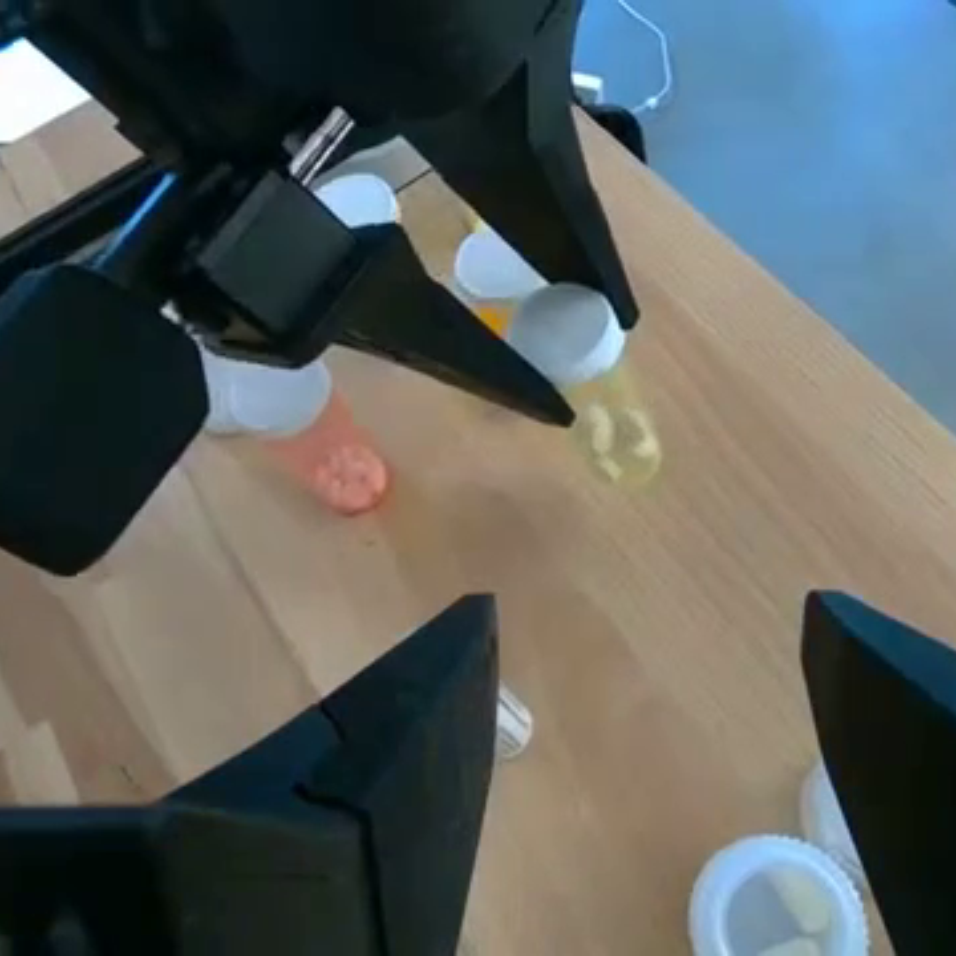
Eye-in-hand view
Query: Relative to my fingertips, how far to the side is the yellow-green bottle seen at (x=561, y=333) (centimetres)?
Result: left 1.6
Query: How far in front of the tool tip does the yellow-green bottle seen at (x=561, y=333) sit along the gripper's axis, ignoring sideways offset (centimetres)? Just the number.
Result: 10.9
